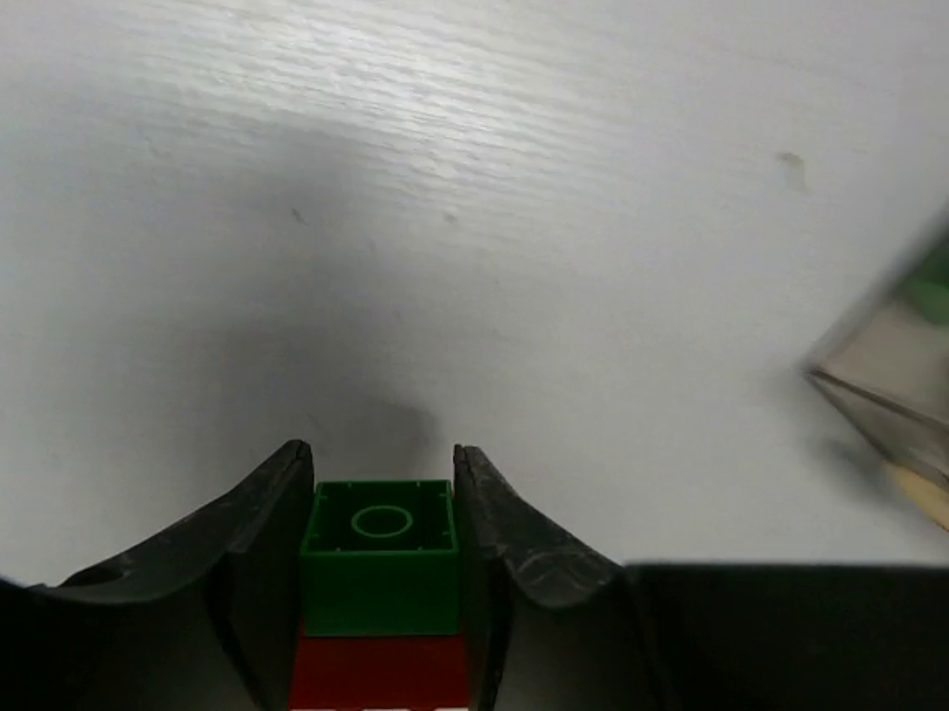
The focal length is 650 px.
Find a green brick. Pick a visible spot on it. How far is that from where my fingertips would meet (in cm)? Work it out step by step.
Where the fingertips would meet: at (384, 459), depth ≈ 14.9 cm
Green brick: at (381, 554), depth ≈ 12.3 cm
Forward = object depth - fingertip depth = 12.3 - 14.9 = -2.6 cm
Right of the fingertips ≈ 0.0 cm
Down from the fingertips ≈ 1.5 cm
Distance = √(forward² + right² + down²) = √((-2.6)² + 0.0² + 1.5²) = 3.0 cm
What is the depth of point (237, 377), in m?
0.16
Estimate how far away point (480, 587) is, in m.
0.09
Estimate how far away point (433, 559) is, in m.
0.12
